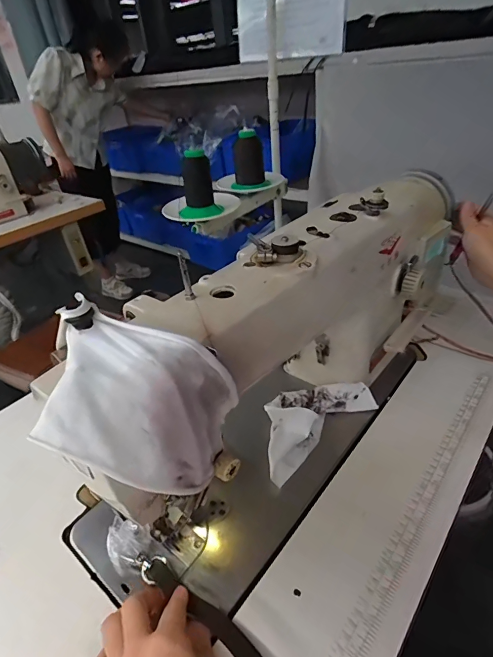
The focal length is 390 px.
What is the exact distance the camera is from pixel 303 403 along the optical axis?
49.4 centimetres

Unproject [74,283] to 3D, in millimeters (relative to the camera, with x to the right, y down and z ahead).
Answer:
(-740, -194, 1675)

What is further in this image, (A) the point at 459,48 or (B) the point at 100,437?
(A) the point at 459,48

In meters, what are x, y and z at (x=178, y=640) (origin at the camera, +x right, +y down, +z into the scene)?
(-0.046, 0.210, 0.263)

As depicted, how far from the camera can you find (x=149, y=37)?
231.6 centimetres

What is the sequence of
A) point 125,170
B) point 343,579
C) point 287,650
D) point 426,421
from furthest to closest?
point 125,170, point 426,421, point 343,579, point 287,650

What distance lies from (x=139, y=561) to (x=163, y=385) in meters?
0.23

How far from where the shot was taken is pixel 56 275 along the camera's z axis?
1.64m

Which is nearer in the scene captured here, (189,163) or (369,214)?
(369,214)

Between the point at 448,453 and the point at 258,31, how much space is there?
0.69 m

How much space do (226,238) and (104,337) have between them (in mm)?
1898

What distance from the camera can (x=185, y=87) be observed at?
1885 mm

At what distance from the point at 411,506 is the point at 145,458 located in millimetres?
289

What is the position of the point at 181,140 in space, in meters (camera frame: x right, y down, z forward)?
(-0.320, -0.924, 1.923)

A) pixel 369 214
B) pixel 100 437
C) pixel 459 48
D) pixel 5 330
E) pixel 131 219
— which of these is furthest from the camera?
pixel 131 219

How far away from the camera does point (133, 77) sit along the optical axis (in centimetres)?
207.0

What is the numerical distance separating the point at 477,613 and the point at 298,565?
302 mm

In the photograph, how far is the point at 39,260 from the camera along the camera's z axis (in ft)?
5.18

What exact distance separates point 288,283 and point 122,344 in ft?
0.51

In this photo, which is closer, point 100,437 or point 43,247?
point 100,437

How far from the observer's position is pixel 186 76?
1.83m

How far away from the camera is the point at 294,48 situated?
71.3 cm

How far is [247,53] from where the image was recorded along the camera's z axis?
685 millimetres
